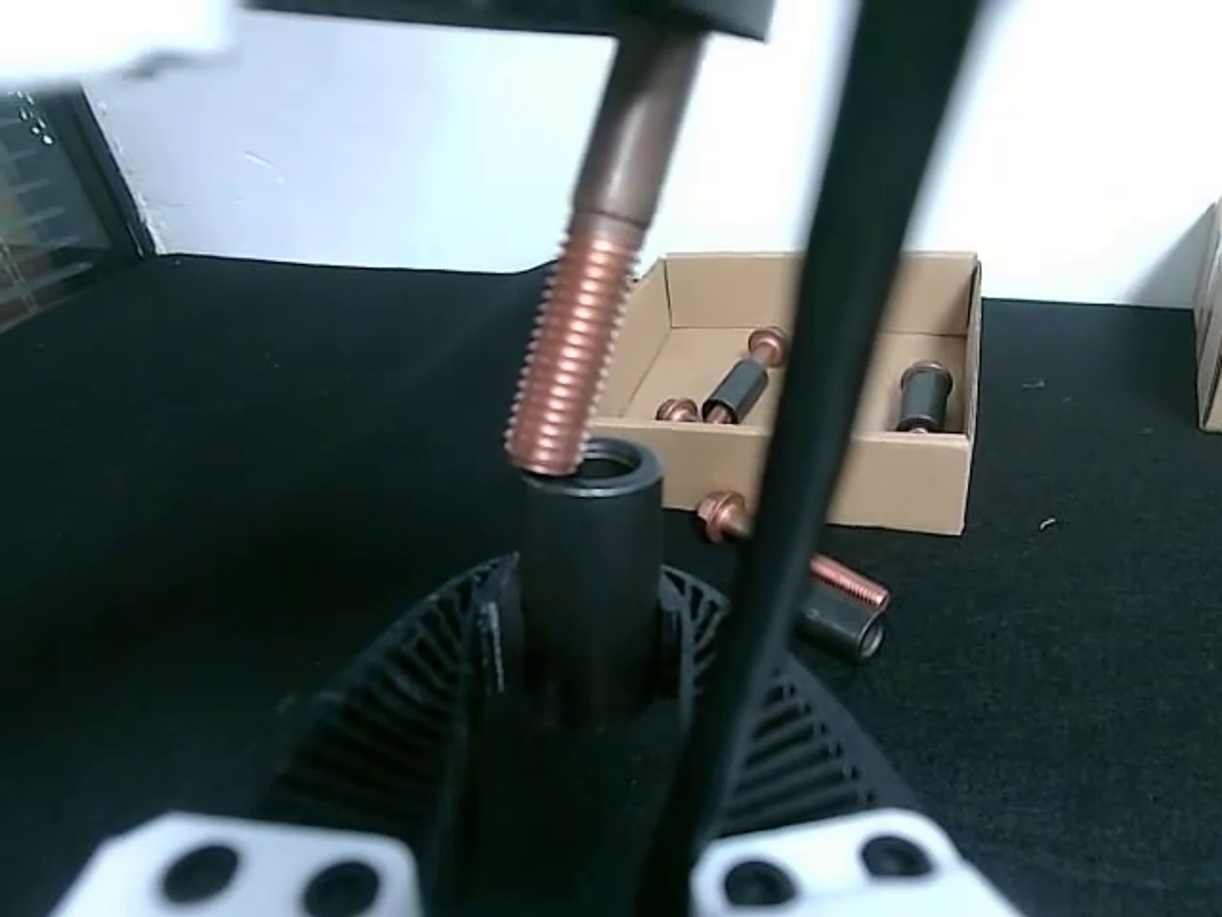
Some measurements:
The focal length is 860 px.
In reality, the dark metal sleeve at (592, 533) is 18 millimeters wide.
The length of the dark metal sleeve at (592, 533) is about 39 millimeters.
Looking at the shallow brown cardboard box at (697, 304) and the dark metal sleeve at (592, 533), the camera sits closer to the dark metal sleeve.
